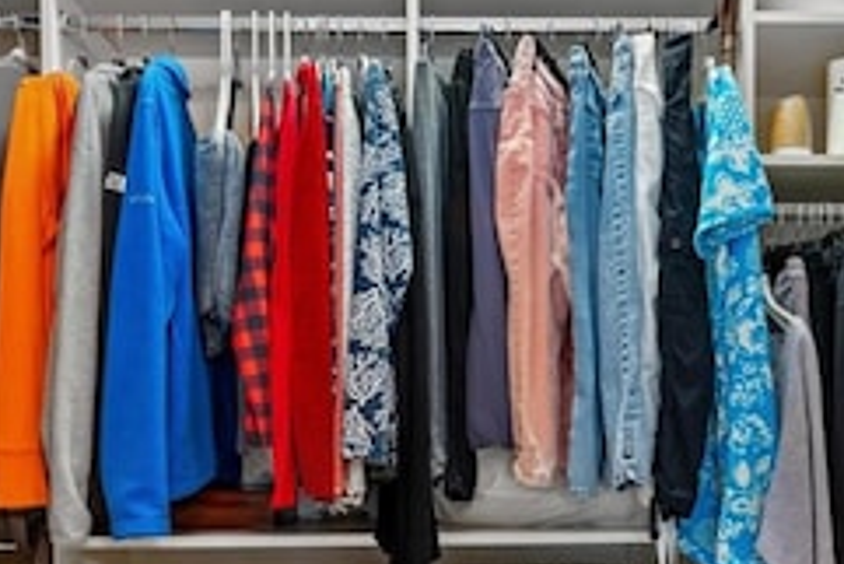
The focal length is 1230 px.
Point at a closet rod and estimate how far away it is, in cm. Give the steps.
Pixel: (393, 26)
Edges: (29, 19), (716, 26)
Apparent span = sqrt((716 - 29)**2 + (26 - 19)**2) = 687 px
Real span ~ 128.4 cm
Distance = focal length * real span / apparent span = 1230 * 128.4 / 687 = 229.9 cm
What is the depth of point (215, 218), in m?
2.10
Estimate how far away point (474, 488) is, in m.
2.15
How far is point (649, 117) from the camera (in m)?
2.07
